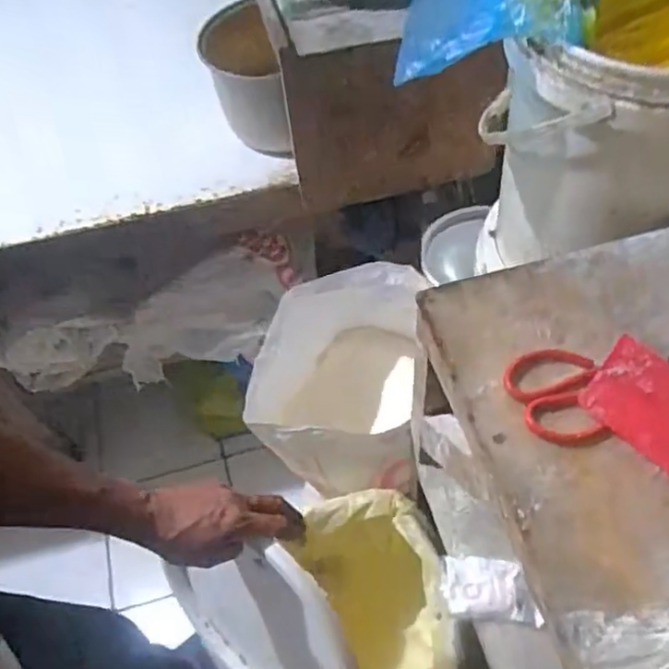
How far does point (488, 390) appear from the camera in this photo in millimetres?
612

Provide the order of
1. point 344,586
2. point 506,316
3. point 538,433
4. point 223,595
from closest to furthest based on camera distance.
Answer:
1. point 538,433
2. point 506,316
3. point 223,595
4. point 344,586

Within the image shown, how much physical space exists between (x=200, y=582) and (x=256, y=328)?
53.0 cm

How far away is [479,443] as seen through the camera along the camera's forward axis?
1.933 feet

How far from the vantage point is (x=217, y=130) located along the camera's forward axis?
1.14 meters

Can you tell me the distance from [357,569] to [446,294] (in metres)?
0.71

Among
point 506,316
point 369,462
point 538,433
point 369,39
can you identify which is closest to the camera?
point 538,433

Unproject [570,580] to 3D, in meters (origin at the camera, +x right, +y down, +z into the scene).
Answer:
(0.188, 0.197, 0.495)

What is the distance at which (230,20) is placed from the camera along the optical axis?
1.07 m

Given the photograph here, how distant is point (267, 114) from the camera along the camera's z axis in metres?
1.02

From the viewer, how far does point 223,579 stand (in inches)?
32.02

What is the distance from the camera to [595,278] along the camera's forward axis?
67.7 cm

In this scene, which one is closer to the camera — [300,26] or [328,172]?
[300,26]

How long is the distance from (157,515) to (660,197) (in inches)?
25.48

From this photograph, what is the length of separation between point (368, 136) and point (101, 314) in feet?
2.18

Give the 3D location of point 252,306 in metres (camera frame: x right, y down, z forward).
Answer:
(-0.166, -0.052, 1.319)

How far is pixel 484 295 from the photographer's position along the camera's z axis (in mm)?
678

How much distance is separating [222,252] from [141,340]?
0.23m

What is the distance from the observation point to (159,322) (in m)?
1.21

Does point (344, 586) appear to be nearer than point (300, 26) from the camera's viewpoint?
No

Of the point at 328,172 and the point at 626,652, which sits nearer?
the point at 626,652

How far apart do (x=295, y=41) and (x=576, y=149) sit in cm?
41.6

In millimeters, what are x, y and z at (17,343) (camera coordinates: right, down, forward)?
(-611, 22, 1263)
